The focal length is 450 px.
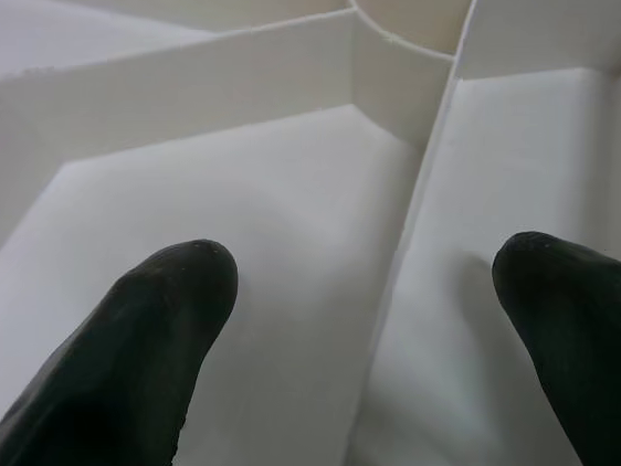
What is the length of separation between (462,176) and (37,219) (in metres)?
0.129

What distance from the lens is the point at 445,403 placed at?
95 mm

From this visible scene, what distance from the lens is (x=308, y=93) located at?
5.70 inches

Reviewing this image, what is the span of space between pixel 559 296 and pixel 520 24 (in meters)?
0.098

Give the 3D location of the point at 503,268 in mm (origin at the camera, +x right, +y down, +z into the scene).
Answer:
(40, 8, 92)

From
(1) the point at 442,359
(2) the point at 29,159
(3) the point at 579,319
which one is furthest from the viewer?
(2) the point at 29,159

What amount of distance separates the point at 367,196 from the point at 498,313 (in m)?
0.051

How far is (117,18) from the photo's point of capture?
18.4 cm

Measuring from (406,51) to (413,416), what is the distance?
0.096 m

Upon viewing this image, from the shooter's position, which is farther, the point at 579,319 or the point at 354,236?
the point at 354,236

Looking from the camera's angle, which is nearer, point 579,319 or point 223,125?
point 579,319

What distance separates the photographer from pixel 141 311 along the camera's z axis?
67mm

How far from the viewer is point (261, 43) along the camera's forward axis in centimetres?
12.5

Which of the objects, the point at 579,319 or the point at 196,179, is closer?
the point at 579,319

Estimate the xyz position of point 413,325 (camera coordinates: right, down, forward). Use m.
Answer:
(0.024, 0.022, 0.104)

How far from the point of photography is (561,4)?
0.423 ft

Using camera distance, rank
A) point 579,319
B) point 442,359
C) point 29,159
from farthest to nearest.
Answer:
1. point 29,159
2. point 442,359
3. point 579,319

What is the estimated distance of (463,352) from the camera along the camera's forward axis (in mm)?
100

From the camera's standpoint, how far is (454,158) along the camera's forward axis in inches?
5.16

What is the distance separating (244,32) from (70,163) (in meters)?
0.076

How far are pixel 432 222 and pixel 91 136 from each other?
110 millimetres

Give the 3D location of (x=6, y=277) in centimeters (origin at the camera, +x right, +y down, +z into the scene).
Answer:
(-9.0, 1.3, 13.5)

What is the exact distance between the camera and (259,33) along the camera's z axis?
0.123 m
